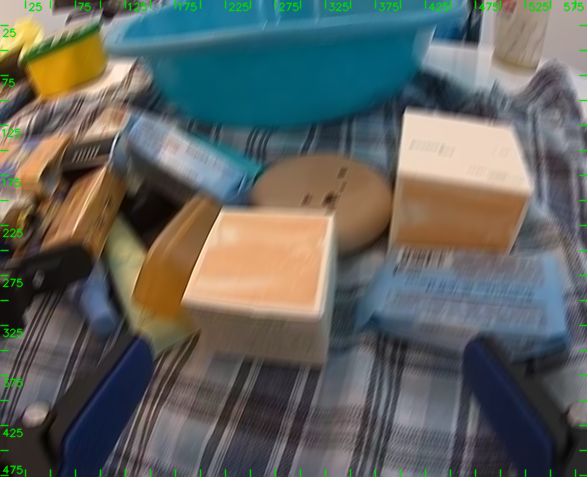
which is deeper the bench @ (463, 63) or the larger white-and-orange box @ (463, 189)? Farther: the bench
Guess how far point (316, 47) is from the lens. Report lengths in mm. Looks like 208 mm.
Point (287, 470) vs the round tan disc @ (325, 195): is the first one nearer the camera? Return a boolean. True
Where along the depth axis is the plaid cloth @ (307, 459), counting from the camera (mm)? Approximately 121 mm.
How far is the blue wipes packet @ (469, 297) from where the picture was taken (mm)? The depth is 130 mm.
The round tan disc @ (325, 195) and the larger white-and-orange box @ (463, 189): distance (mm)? About 84 mm apart.
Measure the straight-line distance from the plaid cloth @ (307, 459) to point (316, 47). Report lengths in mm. 220 mm
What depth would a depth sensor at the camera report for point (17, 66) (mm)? Its depth is about 466 mm.
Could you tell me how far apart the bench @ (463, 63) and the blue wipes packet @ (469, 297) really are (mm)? They're about 374 mm apart.
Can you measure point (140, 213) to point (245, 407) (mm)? Around 134 mm.
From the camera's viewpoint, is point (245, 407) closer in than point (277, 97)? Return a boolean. True
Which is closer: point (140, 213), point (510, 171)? Going with point (510, 171).
